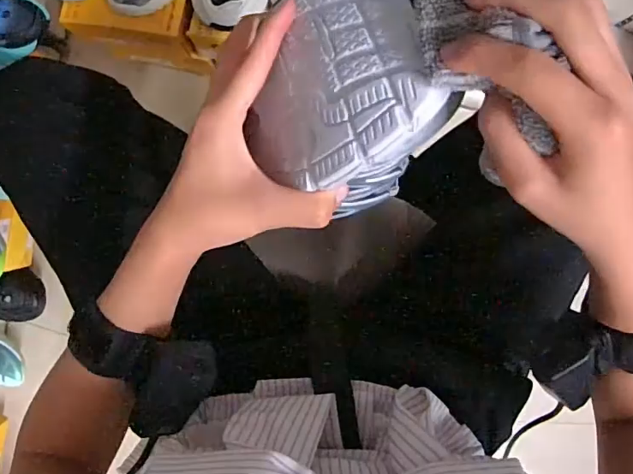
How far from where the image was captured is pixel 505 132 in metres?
0.200

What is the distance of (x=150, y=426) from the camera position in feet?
0.978

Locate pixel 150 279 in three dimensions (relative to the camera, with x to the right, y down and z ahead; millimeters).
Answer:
(-91, 25, 281)

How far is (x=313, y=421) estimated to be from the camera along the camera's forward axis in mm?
293

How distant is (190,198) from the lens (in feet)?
0.877

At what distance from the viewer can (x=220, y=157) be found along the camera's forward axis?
262mm

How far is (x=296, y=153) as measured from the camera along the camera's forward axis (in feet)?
0.858

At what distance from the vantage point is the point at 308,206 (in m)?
0.261

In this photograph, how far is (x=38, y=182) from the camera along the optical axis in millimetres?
435

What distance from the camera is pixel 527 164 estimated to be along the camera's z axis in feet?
0.657

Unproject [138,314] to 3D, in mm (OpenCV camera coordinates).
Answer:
(-100, 46, 288)
